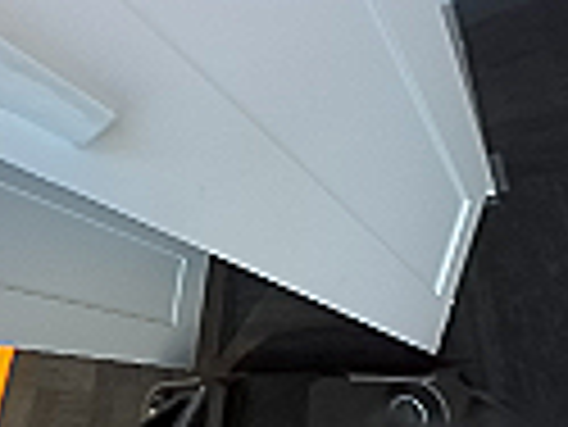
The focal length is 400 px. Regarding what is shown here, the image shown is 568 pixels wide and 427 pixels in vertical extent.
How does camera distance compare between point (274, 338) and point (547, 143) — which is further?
point (274, 338)

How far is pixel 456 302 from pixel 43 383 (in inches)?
58.90

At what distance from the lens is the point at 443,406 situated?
609 millimetres

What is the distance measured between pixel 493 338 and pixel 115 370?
114.6 centimetres

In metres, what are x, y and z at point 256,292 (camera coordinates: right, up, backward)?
(-0.083, -0.240, -1.190)

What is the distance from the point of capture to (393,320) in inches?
25.15

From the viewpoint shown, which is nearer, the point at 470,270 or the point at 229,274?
the point at 470,270

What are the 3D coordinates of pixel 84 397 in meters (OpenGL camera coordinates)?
(-0.696, -0.642, -1.339)

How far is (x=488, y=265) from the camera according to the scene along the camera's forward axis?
90.2 cm

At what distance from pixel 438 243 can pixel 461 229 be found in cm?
11.3

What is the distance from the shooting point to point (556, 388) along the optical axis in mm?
762

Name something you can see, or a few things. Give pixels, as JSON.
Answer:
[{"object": "white door", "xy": [270, 170]}]

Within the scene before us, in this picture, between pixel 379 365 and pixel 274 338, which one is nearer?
pixel 379 365

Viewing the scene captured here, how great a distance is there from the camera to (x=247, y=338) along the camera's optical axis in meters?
1.15

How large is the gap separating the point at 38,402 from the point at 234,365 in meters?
0.88

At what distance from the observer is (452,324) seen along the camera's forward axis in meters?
0.90

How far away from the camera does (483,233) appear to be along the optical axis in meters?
0.93

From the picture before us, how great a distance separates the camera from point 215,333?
121.0cm
